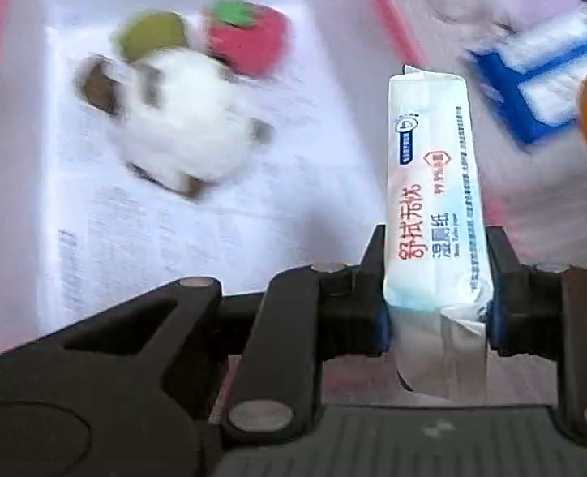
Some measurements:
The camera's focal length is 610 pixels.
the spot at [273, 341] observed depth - 9 cm.
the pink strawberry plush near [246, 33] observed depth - 35 cm.
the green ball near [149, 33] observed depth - 36 cm.
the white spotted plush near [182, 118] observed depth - 29 cm.
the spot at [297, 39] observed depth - 40 cm.
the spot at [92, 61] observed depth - 38 cm.
